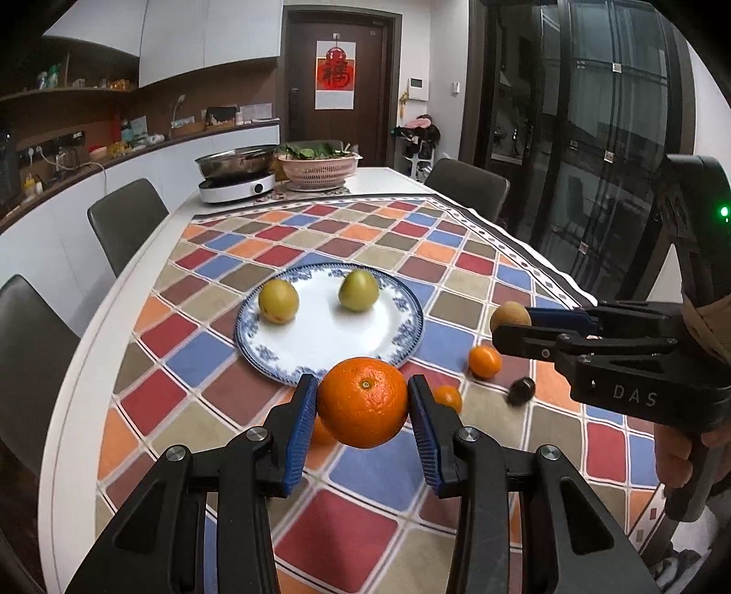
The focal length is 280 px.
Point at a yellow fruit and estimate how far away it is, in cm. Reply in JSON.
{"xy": [278, 298], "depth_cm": 29.8}
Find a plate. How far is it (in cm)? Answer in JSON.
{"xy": [323, 335], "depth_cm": 30.9}
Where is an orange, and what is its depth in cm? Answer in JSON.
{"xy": [361, 395], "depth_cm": 10.2}
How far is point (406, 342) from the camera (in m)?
0.291
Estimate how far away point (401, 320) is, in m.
0.322
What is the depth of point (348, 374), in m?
0.108
